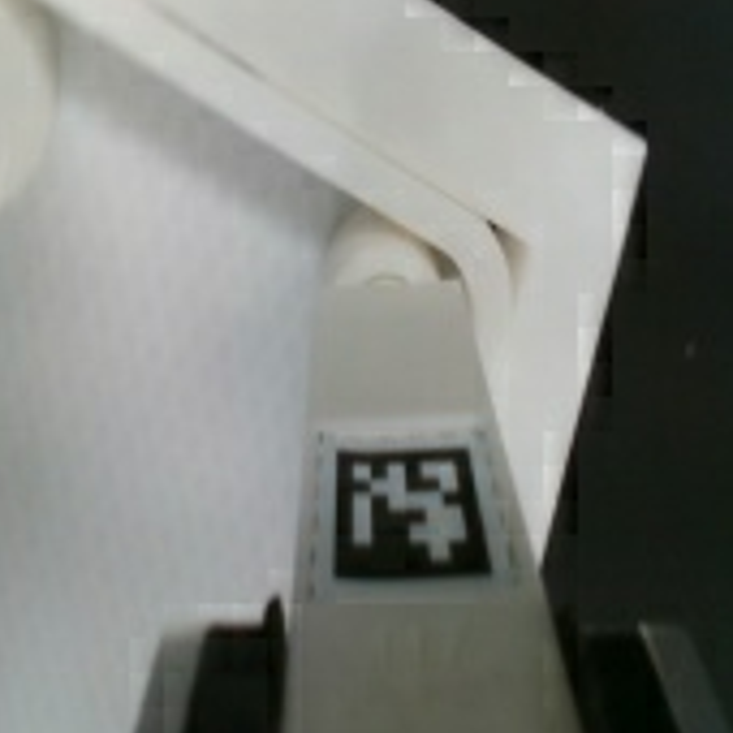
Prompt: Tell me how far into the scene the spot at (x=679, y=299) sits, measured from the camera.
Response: 18.6 centimetres

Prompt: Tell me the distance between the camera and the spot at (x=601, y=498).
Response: 19.6 centimetres

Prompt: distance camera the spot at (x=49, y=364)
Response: 18.2 centimetres

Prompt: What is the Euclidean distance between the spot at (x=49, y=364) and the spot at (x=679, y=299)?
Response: 17.0 centimetres

